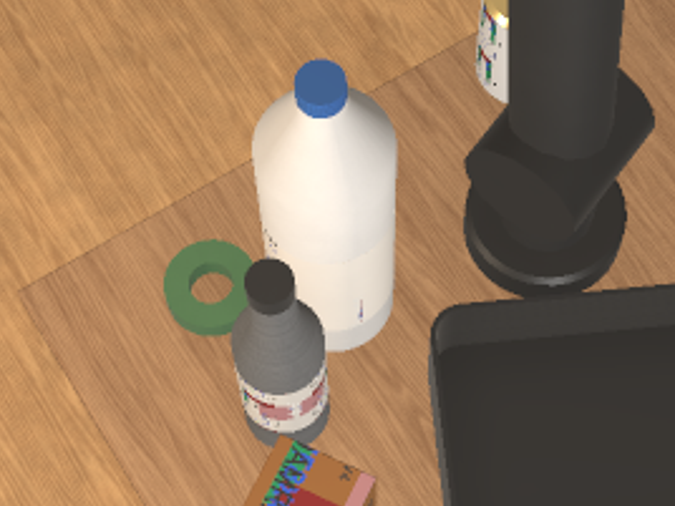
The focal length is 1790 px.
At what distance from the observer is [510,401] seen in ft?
4.14

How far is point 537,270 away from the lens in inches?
49.92

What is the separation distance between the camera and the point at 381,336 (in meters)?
1.29

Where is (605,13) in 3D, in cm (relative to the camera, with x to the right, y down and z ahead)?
(15.1, -13.4, 101.9)

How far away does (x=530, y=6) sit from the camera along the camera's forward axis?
1.01m

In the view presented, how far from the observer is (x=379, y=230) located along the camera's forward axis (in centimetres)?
113.1

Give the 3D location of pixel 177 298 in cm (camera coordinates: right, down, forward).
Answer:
(-11.5, 3.3, 128.2)

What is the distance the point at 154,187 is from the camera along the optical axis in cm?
225.5

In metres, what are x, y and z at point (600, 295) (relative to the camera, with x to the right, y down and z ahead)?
(0.178, 0.029, 1.220)

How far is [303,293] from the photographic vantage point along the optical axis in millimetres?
1194

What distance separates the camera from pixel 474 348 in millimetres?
1279

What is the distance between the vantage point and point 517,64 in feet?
3.54
